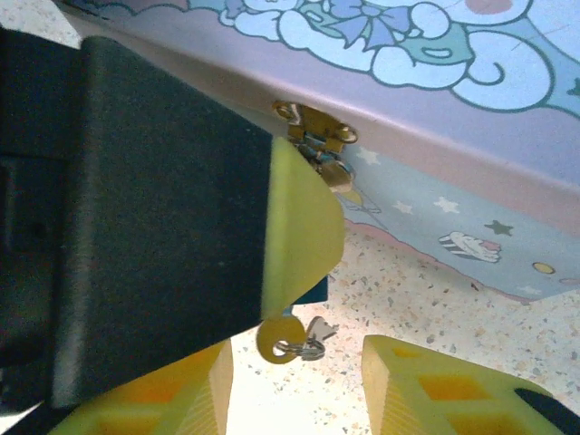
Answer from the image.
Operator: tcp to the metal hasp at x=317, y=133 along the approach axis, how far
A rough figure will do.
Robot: 2cm more.
